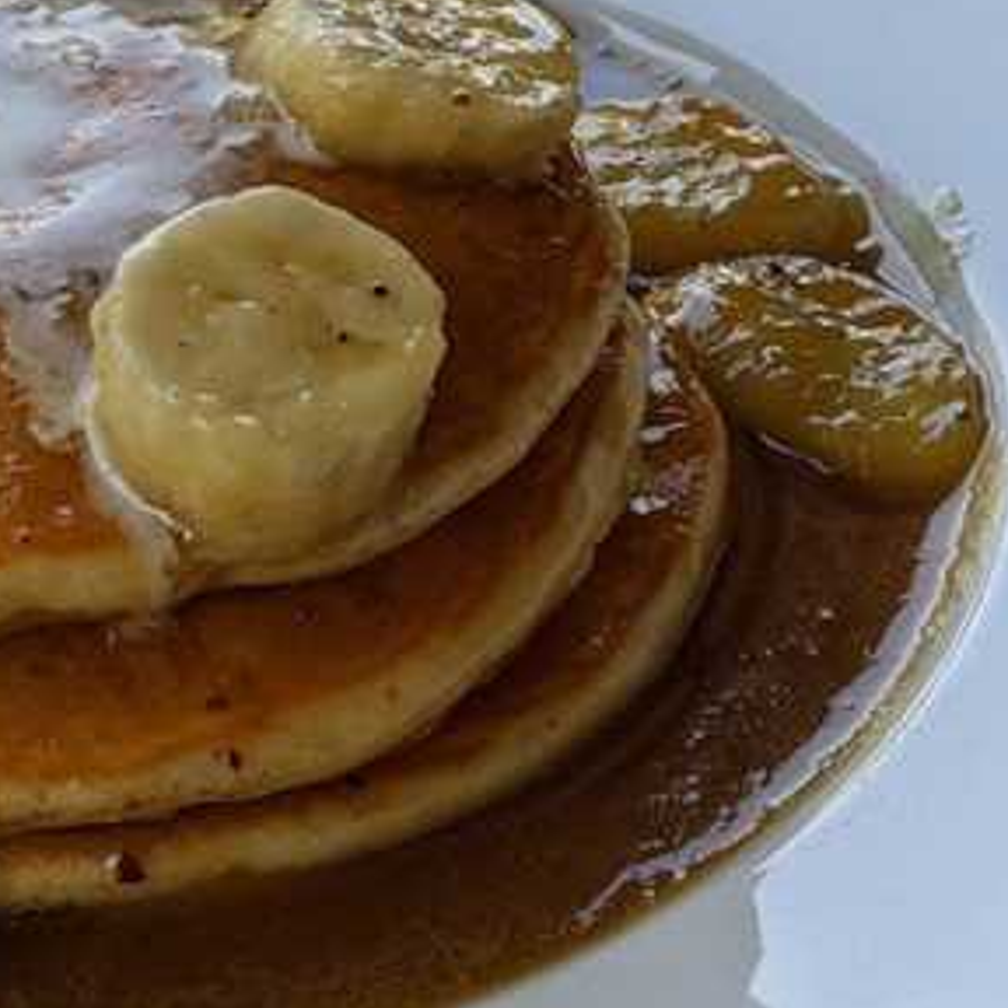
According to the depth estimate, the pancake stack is 19.2 in from the camera.
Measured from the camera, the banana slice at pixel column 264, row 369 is 18.7 in away.
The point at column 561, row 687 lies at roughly 19.9 in from the camera.
